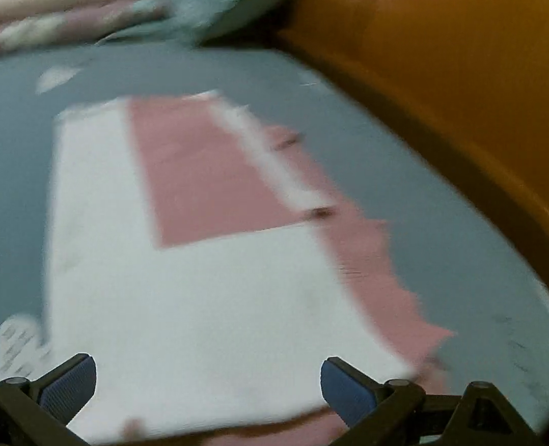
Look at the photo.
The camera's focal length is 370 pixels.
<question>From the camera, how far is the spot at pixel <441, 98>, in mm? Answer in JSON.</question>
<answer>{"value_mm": 486}</answer>
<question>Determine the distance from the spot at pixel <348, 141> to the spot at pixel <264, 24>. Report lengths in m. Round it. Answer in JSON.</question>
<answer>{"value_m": 0.57}</answer>
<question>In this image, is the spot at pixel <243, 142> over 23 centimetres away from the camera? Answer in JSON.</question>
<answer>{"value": true}</answer>
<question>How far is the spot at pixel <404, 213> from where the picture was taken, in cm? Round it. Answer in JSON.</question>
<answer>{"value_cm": 39}</answer>
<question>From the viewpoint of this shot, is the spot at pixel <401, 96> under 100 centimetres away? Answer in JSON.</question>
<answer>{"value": true}</answer>
